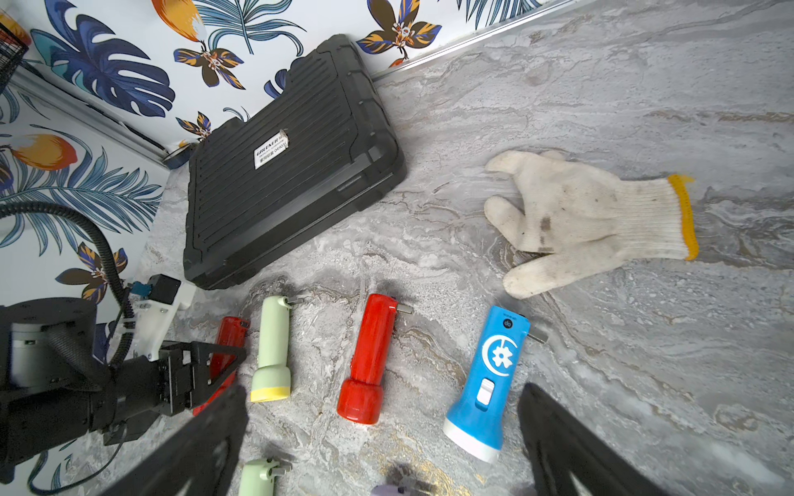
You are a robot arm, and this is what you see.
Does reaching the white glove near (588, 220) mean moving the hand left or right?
right

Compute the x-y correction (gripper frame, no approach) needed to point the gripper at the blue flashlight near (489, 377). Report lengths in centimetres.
right by 9.1 cm; down by 12.1 cm

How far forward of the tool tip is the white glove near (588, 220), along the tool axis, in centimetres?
18.7 cm

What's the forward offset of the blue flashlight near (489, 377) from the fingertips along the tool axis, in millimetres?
108 mm

